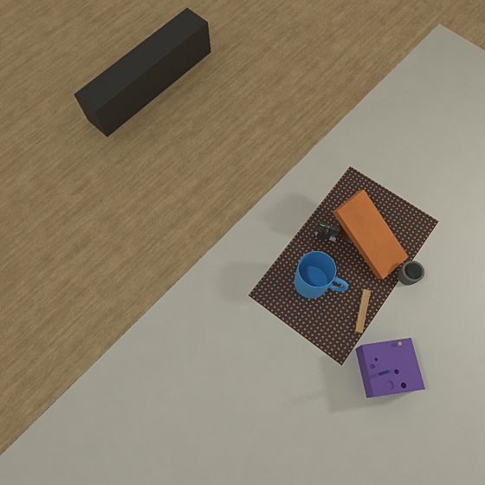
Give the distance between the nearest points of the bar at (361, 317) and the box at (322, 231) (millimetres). 130 mm.
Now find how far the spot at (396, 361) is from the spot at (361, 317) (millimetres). 120 mm.
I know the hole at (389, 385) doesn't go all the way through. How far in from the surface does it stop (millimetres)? 3 mm.
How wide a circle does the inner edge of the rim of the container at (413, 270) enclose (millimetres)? 39 mm.
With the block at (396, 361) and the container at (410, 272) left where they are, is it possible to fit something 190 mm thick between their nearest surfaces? Nope.
